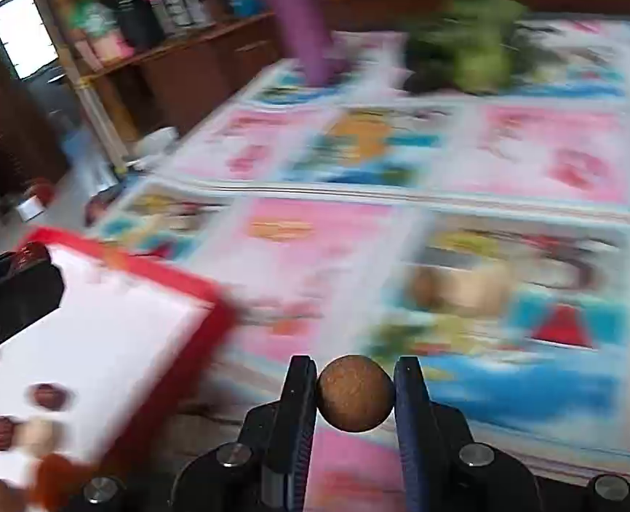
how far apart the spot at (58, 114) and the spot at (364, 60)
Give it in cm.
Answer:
419.3 centimetres.
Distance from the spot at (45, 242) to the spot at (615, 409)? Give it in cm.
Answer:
45.6 centimetres.
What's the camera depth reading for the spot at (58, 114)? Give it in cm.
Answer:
366.6 centimetres.
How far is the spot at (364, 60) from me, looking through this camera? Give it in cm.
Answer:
53.1 centimetres.
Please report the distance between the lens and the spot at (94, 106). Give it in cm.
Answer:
189.2 centimetres.
